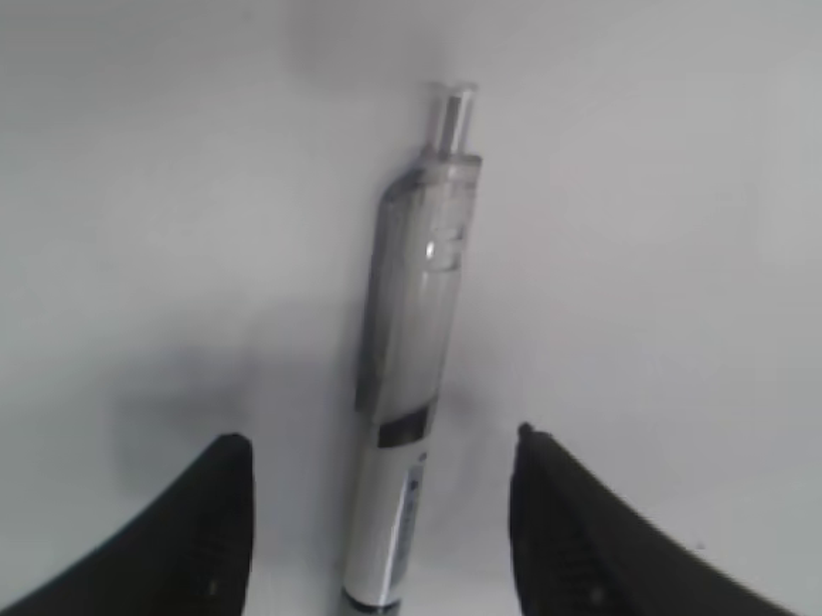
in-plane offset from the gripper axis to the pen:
right by 1 centimetre, then up by 2 centimetres
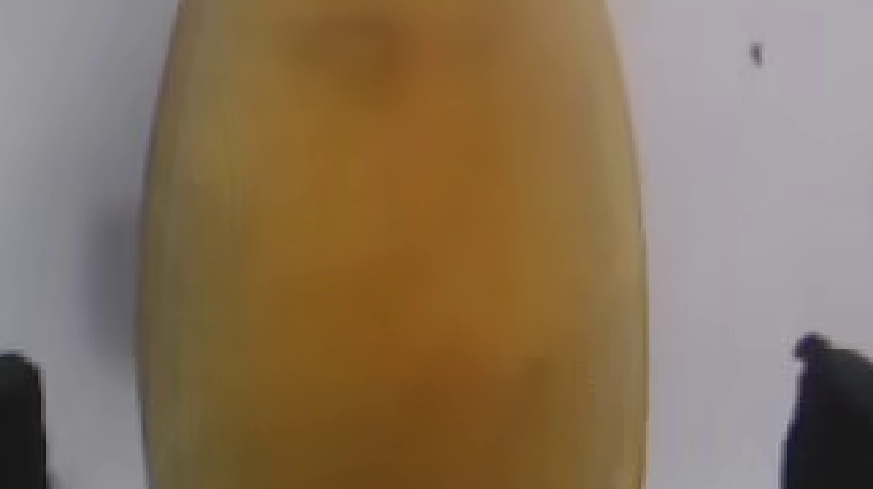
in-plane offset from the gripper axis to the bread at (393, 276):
left by 0 centimetres, then up by 1 centimetre
